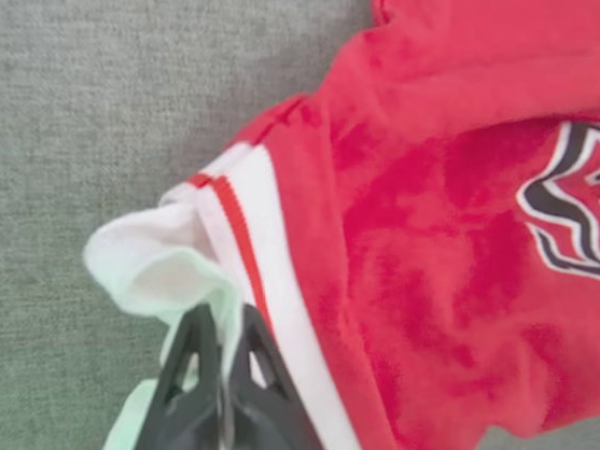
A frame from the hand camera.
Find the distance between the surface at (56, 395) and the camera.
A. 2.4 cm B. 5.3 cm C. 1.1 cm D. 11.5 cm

D. 11.5 cm

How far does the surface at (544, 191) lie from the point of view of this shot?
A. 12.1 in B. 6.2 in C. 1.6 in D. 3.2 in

B. 6.2 in

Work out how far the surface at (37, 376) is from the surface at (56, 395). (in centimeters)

0.7 cm

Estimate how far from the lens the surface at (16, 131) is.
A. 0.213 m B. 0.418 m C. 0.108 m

C. 0.108 m

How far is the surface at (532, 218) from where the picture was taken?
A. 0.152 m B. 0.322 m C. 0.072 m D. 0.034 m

A. 0.152 m

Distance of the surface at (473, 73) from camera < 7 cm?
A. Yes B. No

B. No

